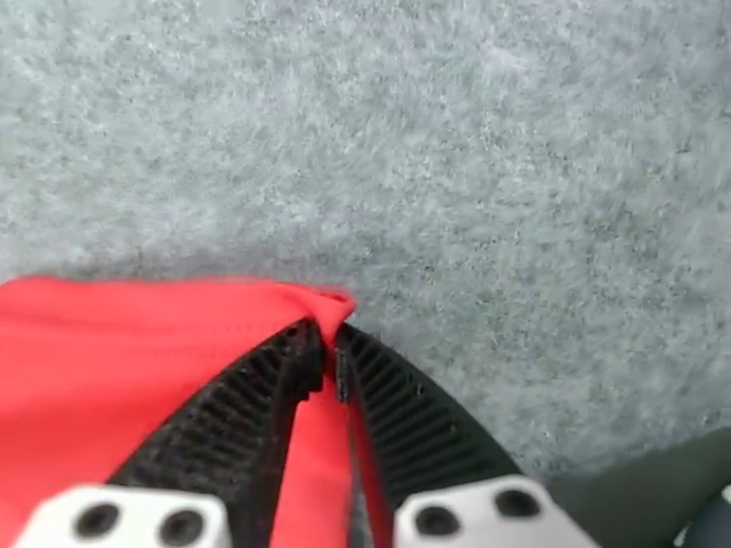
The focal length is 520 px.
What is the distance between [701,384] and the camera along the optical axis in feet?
0.503

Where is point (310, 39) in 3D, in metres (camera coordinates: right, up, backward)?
(-0.014, 0.066, -0.150)

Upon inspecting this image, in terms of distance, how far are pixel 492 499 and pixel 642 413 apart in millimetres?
100

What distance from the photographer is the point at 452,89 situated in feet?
0.497

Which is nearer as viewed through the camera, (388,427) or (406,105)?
(388,427)

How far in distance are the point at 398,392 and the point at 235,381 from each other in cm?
3.3

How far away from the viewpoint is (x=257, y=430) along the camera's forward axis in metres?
0.094

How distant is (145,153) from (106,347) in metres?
0.056

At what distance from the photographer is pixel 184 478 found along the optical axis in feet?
0.269

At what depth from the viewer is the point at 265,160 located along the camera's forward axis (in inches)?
5.93

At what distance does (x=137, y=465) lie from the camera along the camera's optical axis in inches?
3.31

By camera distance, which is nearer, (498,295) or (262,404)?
(262,404)

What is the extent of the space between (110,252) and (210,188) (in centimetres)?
3.4

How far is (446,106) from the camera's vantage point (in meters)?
0.151

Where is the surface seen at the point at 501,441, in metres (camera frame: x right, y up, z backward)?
(0.042, -0.051, -0.153)

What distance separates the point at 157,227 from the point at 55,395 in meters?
0.052

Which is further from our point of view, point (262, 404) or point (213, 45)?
point (213, 45)

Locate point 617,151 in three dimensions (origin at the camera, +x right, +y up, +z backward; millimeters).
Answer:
(76, 34, -152)

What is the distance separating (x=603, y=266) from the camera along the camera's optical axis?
0.501ft

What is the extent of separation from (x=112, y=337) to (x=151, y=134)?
0.058m

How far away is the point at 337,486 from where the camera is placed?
145 mm
